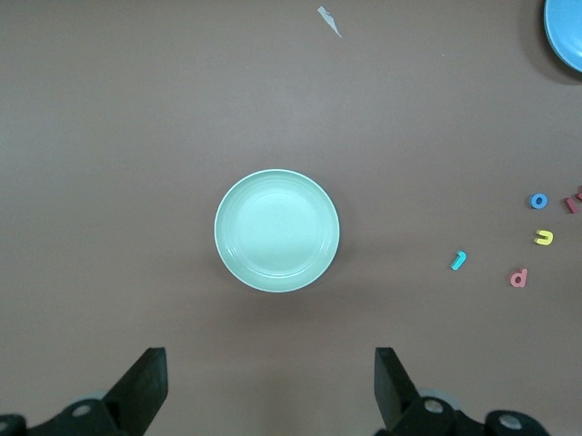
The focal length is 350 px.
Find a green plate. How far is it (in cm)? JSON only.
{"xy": [277, 222], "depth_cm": 57.4}
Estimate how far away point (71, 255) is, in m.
0.59
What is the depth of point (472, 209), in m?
0.57
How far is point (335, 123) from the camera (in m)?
0.56
